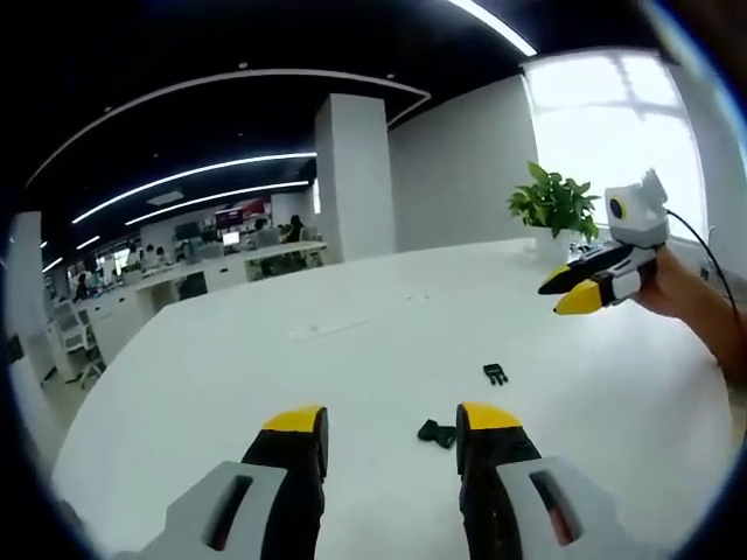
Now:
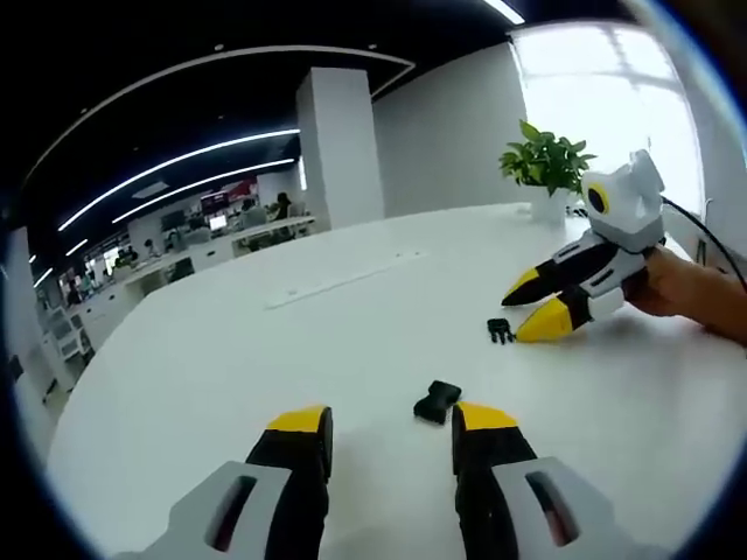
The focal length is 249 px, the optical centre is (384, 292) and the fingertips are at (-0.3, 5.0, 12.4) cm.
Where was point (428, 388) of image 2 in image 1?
[424, 424]
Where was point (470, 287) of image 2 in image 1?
[474, 331]
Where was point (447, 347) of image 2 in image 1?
[449, 384]
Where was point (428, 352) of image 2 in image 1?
[432, 389]
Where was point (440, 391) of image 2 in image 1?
[437, 429]
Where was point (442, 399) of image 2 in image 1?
[442, 434]
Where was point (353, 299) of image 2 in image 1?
[367, 338]
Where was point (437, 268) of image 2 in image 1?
[444, 312]
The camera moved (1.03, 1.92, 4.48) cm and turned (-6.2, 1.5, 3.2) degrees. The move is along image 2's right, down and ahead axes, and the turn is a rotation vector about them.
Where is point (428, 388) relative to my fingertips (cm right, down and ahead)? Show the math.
Match in image 1: (424, 424)
Lens distortion: too large to triangulate
Depth by eye: about 14.4 cm
Right of the camera: about 2.7 cm
Down from the camera: about 5.9 cm
From the fingertips = (right, down, depth) - fingertips = (2.7, 5.9, 14.4) - (-0.3, 5.0, 12.4) = (3.0, 0.9, 2.0) cm
If I closed now, would that point be between the fingertips? no
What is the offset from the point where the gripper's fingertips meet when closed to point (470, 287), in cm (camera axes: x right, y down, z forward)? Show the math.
Match in image 1: (474, 331)
Lens distortion: too large to triangulate
Depth by eye: about 29.0 cm
Right of the camera: about 10.5 cm
Down from the camera: about -0.6 cm
From the fingertips = (right, down, depth) - fingertips = (10.5, -0.6, 29.0) - (-0.3, 5.0, 12.4) = (10.8, -5.6, 16.6) cm
If I closed now, would that point be between the fingertips? no
